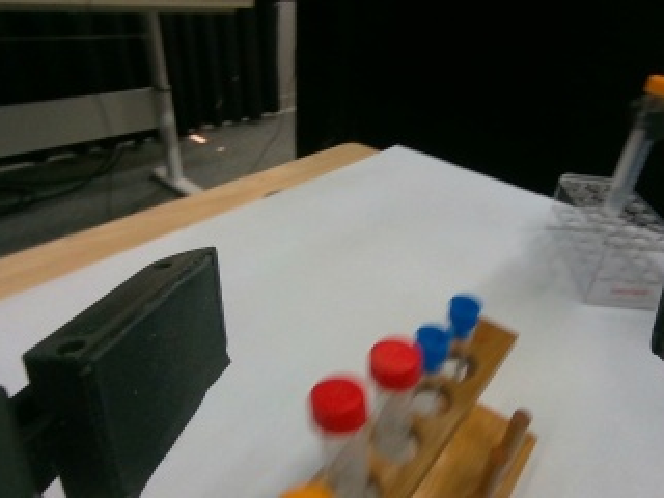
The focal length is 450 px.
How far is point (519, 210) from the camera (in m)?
0.612
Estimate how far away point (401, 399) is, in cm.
17.6
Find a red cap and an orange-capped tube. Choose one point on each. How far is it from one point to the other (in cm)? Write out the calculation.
Red cap: at (395, 355), depth ~ 17.6 cm
Orange-capped tube: at (662, 86), depth ~ 33.5 cm
Offset across the image ~ 25.9 cm
Depth offset = 33.5 - 17.6 = 15.9 cm
Total distance = sqrt(offset across the image**2 + depth offset**2) = sqrt(25.9**2 + 15.9**2) = 30.4 cm
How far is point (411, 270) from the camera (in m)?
0.463
